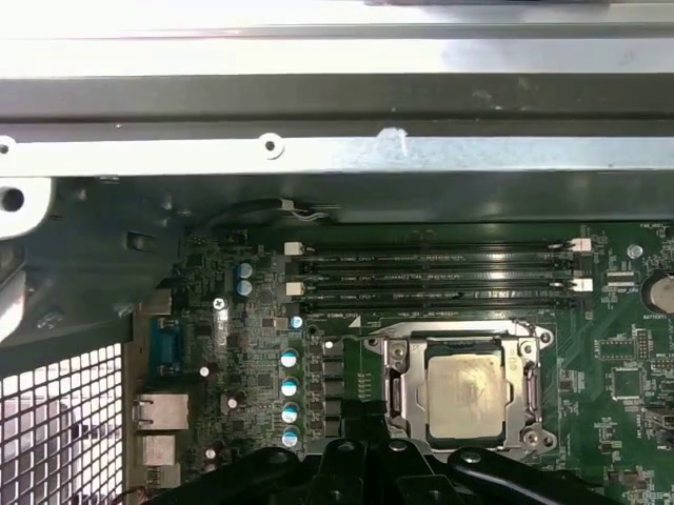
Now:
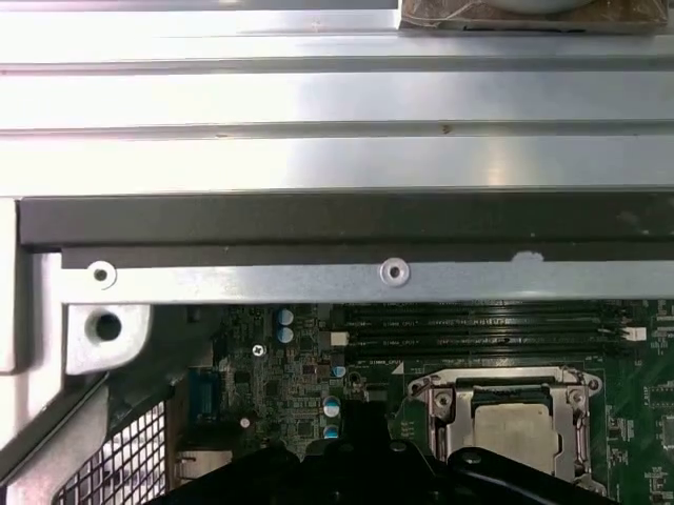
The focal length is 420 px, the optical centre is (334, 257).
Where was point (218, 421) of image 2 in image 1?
[181, 372]
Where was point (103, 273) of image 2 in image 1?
[5, 147]
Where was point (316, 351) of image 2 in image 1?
[275, 305]
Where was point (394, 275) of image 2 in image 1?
[270, 148]
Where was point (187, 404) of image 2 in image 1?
[148, 352]
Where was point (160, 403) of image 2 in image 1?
[116, 344]
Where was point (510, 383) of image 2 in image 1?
[463, 335]
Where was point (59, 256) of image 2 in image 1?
out of view
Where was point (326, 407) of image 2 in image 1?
[284, 358]
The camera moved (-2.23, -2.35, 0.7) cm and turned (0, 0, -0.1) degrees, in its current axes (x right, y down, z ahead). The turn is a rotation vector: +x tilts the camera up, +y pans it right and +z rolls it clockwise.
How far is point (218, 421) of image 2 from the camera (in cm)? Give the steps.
Same point in image 1: (181, 372)
Lens distortion: small
Without the rotation = (181, 372) rotated by (0, 0, 0.1) degrees = (181, 372)
Parallax in y = 372 - 421 = -49 px
Pixels from centre = 372 - 257 = 115 px
Depth = (focal length · move down - pixels from centre · move ahead) / parallax = (420 · (-2.35) - 115 · 0.7) / (-49) = (-987 - 80.5) / (-49) = -1067.5 / (-49) = 21.8 cm
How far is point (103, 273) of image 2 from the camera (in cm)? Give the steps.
Same point in image 1: (5, 147)
Lens distortion: small
Without the rotation = (5, 147) rotated by (0, 0, 0.1) degrees = (5, 146)
Parallax in y = 146 - 273 = -127 px
Pixels from centre = 146 - 257 = -111 px
Depth = (focal length · move down - pixels from centre · move ahead) / parallax = (420 · (-2.35) - (-111) · 0.7) / (-127) = (-987 - (-77.7)) / (-127) = -909.3 / (-127) = 7.2 cm
